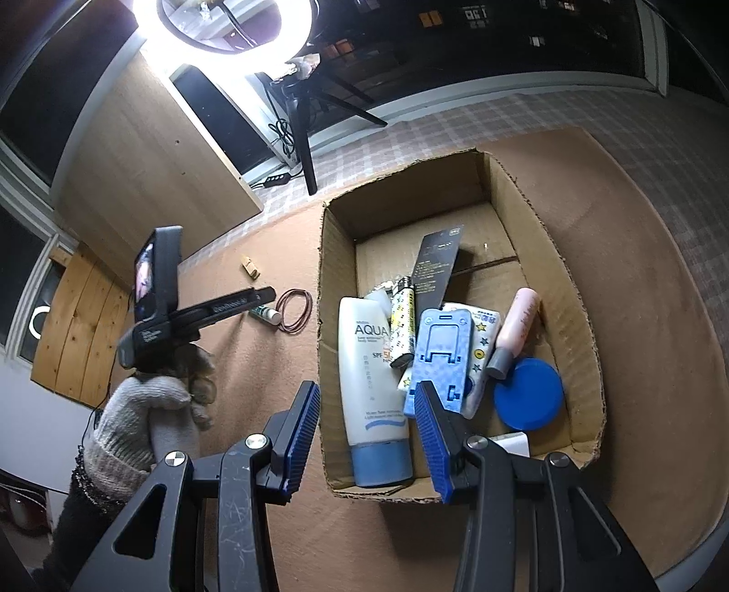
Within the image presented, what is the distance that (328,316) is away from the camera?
214mm

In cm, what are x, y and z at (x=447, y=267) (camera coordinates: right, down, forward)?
(6.4, -3.9, 21.4)

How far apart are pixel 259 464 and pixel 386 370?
13.5 centimetres

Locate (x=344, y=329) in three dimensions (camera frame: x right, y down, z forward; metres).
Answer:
(-0.016, 0.010, 0.208)

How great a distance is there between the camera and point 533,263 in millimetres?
186

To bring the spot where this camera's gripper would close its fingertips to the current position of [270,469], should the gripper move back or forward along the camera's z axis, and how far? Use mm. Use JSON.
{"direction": "back", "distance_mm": 59}

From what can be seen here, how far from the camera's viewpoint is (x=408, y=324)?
0.662ft

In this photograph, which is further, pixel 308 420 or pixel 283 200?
pixel 283 200

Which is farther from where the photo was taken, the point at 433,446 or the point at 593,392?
the point at 593,392

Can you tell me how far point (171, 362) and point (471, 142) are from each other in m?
0.432

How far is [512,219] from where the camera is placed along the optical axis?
0.670ft

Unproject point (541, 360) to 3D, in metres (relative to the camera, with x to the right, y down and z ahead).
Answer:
(0.119, 0.030, 0.163)

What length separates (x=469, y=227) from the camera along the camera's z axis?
0.813 feet

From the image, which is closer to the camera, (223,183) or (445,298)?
(445,298)

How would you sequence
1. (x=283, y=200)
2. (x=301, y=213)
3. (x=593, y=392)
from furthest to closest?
(x=283, y=200) → (x=301, y=213) → (x=593, y=392)

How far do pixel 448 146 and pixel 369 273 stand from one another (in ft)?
0.738

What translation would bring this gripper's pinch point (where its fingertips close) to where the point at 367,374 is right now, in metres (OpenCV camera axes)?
(0.000, 0.003, 0.062)

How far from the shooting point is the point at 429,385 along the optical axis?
0.368 feet

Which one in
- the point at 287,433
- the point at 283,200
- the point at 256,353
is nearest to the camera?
the point at 287,433

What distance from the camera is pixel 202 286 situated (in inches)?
17.24

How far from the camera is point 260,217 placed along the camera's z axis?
1.465ft

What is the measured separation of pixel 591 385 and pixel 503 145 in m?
0.309

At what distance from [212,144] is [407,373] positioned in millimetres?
447

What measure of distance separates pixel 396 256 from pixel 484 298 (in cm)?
9.7

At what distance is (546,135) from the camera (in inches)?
10.16

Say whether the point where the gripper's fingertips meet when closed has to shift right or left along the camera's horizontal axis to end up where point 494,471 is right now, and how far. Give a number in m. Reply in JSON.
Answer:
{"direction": "right", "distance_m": 0.034}

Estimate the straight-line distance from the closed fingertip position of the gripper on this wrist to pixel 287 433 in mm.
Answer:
53
